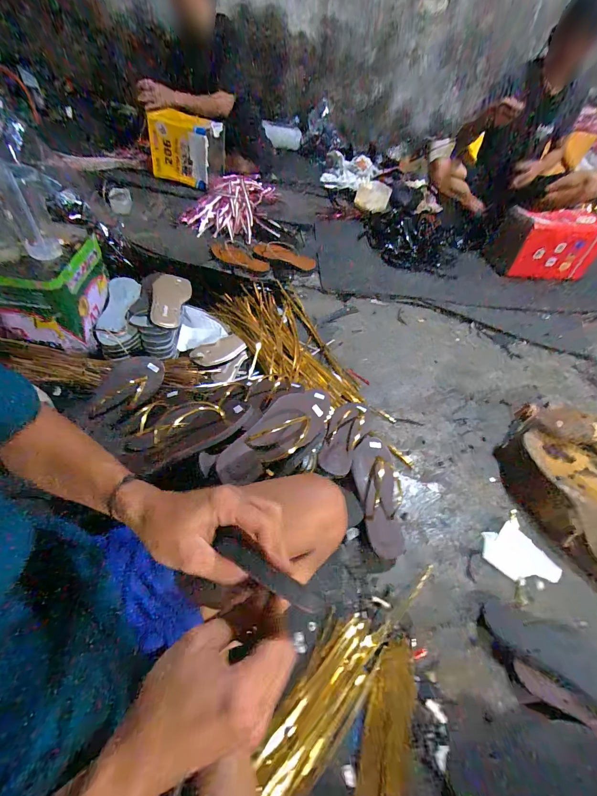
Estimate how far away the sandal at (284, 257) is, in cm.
123.1
